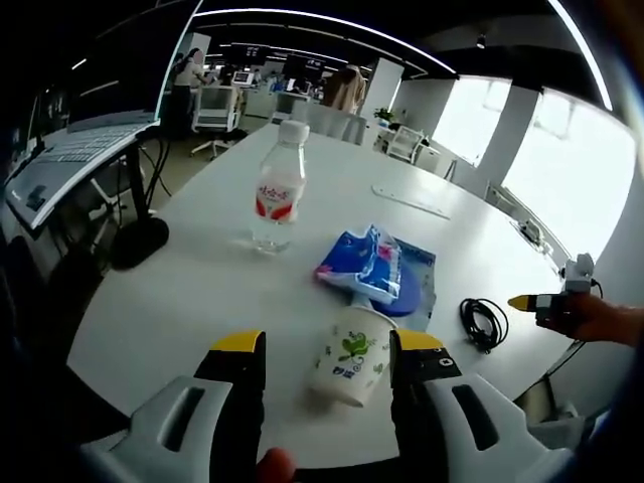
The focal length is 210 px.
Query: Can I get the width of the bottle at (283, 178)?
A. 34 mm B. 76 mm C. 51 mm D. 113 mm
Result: C.
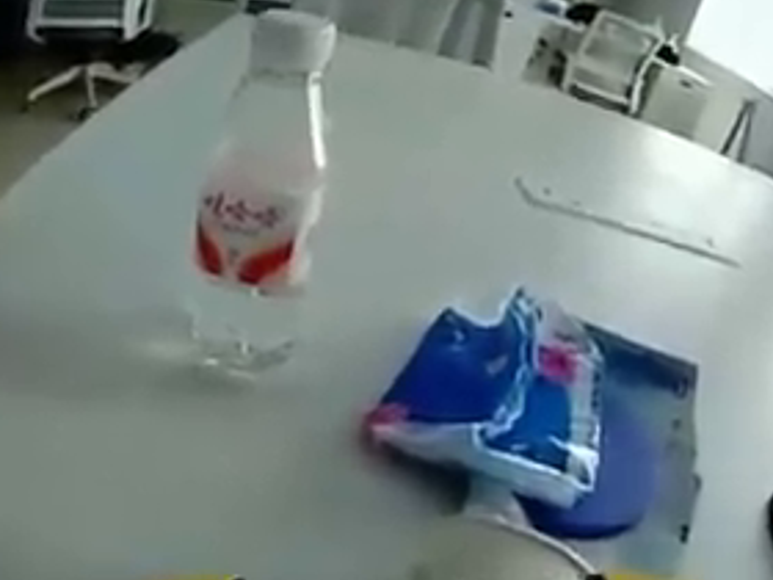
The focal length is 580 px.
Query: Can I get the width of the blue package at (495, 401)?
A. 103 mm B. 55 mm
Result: A.
